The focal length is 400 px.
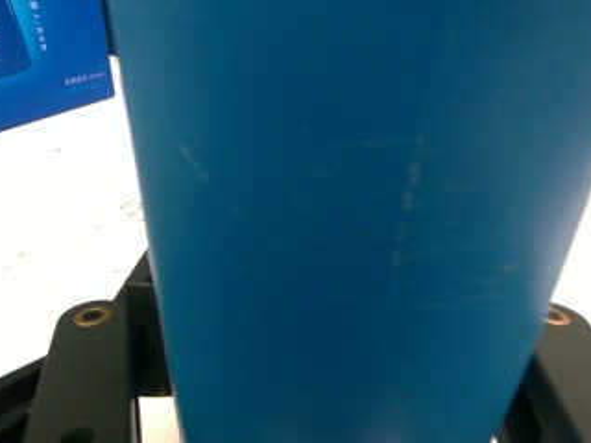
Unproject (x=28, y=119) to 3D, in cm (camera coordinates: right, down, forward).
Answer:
(-25.6, -9.9, 36.2)

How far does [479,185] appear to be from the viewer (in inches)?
1.64

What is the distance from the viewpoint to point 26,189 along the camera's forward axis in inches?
10.33

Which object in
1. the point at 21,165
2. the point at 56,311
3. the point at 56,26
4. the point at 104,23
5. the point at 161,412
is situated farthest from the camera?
the point at 104,23

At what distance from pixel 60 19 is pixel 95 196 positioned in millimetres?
217

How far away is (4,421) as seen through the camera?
0.06m

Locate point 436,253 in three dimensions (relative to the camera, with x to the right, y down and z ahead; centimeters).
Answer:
(1.5, 0.3, 4.5)

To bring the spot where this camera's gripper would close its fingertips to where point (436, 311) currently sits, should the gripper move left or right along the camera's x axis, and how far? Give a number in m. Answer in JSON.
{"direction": "right", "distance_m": 0.018}

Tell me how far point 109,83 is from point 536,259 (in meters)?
0.47

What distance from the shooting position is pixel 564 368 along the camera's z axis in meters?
0.07

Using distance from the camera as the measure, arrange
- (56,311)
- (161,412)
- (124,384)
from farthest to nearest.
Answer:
(56,311) > (161,412) > (124,384)

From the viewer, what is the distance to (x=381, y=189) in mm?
41

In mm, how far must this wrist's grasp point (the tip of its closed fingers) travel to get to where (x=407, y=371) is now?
63

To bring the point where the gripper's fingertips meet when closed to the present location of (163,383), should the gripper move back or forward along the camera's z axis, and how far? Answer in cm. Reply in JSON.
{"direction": "back", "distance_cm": 3.2}

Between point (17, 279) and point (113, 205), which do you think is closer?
point (17, 279)

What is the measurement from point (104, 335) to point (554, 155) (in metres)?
0.07

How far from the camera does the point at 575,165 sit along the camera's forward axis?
0.04 meters

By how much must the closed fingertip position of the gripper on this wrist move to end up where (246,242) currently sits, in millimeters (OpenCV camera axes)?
(-4, -4, -68)

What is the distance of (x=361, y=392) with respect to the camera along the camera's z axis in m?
0.06

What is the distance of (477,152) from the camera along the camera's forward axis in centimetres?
4.0

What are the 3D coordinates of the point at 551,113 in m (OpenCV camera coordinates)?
(0.024, -0.010, 0.040)

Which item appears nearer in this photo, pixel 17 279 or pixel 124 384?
pixel 124 384

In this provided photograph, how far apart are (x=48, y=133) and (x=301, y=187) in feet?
1.27

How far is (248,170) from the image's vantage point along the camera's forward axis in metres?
0.04

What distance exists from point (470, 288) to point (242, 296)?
0.03 metres
